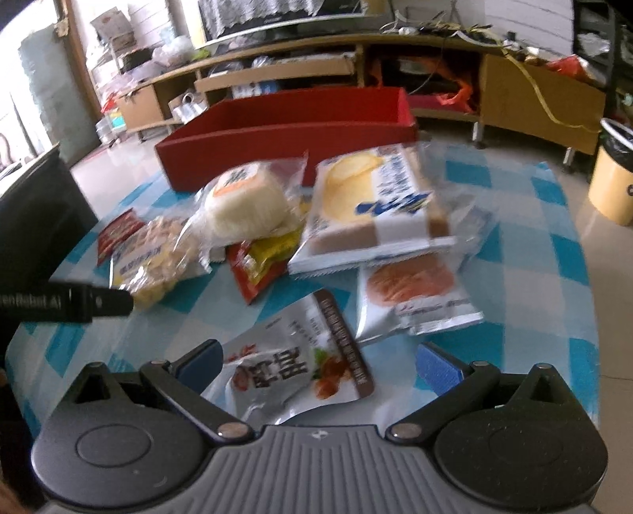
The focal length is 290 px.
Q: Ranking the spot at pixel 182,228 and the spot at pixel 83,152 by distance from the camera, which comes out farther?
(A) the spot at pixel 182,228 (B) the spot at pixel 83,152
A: B
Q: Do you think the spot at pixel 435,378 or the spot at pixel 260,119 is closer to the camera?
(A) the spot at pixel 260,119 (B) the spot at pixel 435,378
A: B
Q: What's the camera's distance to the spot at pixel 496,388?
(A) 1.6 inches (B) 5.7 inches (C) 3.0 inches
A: C
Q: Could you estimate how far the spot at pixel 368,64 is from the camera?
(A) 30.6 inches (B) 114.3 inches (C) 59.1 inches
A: A
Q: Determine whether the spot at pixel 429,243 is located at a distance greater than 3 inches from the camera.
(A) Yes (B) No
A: A
